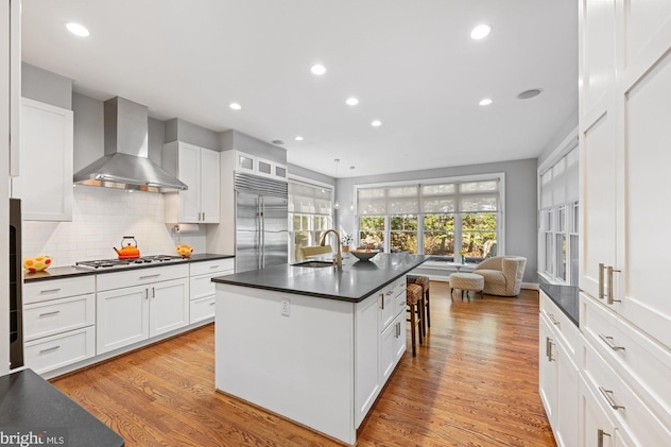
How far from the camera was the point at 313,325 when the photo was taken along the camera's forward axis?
1.89 meters

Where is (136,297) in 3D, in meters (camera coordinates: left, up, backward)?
(2.14, -0.80, -3.16)

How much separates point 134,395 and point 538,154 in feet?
23.6

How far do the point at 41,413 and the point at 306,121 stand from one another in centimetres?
393

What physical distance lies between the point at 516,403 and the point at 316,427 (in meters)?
1.50

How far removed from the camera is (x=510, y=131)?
14.8 ft

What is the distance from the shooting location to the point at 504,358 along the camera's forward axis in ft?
9.75

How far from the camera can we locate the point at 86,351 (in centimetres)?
275

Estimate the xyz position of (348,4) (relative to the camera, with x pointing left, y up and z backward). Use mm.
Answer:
(-87, 1444, -1956)

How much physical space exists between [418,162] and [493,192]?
181cm

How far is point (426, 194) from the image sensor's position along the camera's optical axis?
24.2 feet

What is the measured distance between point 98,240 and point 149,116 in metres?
1.73

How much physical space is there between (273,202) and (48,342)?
10.7ft

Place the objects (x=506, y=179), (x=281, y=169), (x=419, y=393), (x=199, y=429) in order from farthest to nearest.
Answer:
(x=506, y=179) → (x=281, y=169) → (x=419, y=393) → (x=199, y=429)

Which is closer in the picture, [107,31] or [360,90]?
[107,31]

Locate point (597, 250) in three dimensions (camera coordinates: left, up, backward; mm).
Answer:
(-1054, -107, -1194)

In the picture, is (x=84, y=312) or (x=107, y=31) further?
(x=84, y=312)

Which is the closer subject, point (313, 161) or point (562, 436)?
point (562, 436)

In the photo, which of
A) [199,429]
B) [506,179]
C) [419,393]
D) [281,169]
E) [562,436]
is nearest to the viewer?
[562,436]

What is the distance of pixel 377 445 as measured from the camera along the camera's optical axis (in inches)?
70.1

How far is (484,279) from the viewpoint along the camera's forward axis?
5605mm

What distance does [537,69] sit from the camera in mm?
2735

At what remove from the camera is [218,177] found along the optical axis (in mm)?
4523
